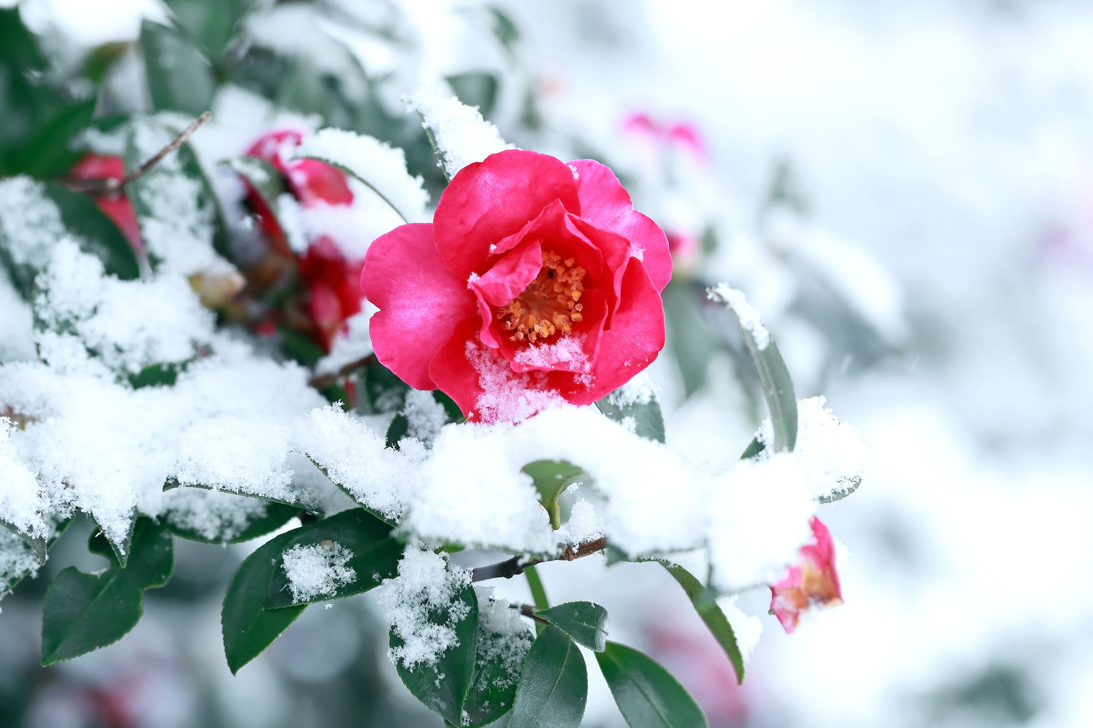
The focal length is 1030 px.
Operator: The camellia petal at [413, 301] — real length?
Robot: roughly 3.5 cm
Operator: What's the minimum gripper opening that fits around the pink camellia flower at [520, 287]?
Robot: roughly 6.5 cm
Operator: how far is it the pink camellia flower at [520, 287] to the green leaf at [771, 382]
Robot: roughly 5.5 cm
